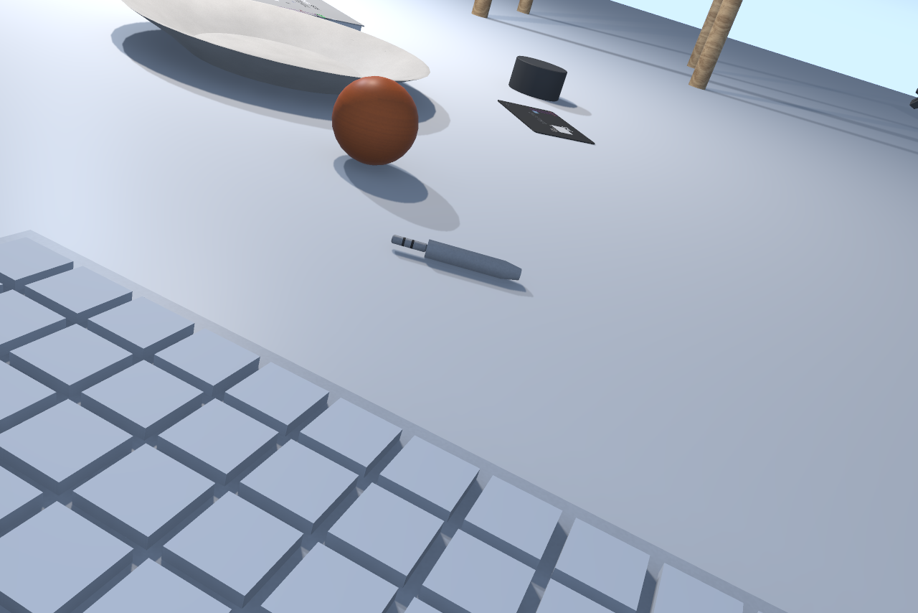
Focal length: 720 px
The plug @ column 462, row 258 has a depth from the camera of 28.0 centimeters.
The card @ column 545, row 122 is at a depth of 57.9 centimeters.
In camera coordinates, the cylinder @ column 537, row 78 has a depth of 66.2 centimeters.
